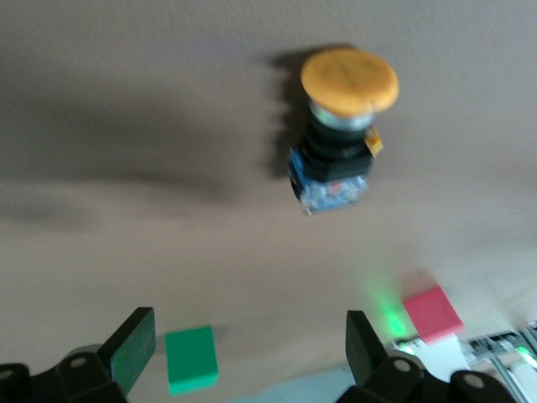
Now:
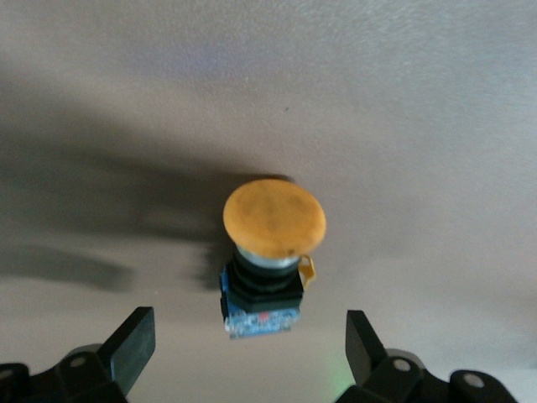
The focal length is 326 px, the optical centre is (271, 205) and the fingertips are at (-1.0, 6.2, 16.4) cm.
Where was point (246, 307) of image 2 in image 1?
[321, 177]
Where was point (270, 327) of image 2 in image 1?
[340, 200]
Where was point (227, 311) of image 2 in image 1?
[302, 186]
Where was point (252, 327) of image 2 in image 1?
[324, 201]
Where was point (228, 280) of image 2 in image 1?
[302, 156]
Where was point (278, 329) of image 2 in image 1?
[347, 202]
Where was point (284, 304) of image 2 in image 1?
[355, 171]
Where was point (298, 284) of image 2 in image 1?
[367, 151]
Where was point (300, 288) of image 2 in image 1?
[370, 154]
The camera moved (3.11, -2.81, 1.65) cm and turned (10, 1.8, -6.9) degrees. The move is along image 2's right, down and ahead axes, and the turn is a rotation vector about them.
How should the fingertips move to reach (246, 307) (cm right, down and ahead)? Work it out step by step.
Same point in image 1: (321, 177)
Lens distortion: small
Without the rotation = (321, 177) rotated by (-10, -1.8, 6.9) degrees = (310, 239)
Parallax in y = 239 − 307 = -68 px
Pixels from centre = 239 − 205 = 34 px
Depth = (focal length × move down − pixels from centre × move ahead) / parallax = (326 × (-2.81) − 34 × 1.65) / (-68) = (-916.06 − 56.1) / (-68) = -972.16 / (-68) = 14.3 cm
Right of the camera = (x − centre x) × depth / focal length = (246 − 271) × 14.3 / 326 = -1.1 cm
Down from the camera = (y − centre y) × depth / focal length = (307 − 205) × 14.3 / 326 = 4.5 cm
Offset = (right, down, depth) − fingertips = (-1.1, 4.5, 14.3) − (-1.0, 6.2, 16.4) = (-0.1, -1.7, -2.1) cm
Would closing now pinch that exact spot? no
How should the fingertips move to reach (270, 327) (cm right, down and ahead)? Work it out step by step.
Same point in image 1: (340, 200)
Lens distortion: small
Without the rotation = (340, 200) rotated by (-10, -1.8, 6.9) degrees = (327, 265)
Parallax in y = 265 − 327 = -62 px
Pixels from centre = 265 − 205 = 60 px
Depth = (focal length × move down − pixels from centre × move ahead) / parallax = (326 × (-2.81) − 60 × 1.65) / (-62) = (-916.06 − 99) / (-62) = -1015.06 / (-62) = 16.4 cm
Right of the camera = (x − centre x) × depth / focal length = (270 − 271) × 16.4 / 326 = -0.1 cm
Down from the camera = (y − centre y) × depth / focal length = (327 − 205) × 16.4 / 326 = 6.1 cm
Offset = (right, down, depth) − fingertips = (-0.1, 6.1, 16.4) − (-1.0, 6.2, 16.4) = (0.9, -0.1, 0.0) cm
Would closing now pinch that exact spot? yes
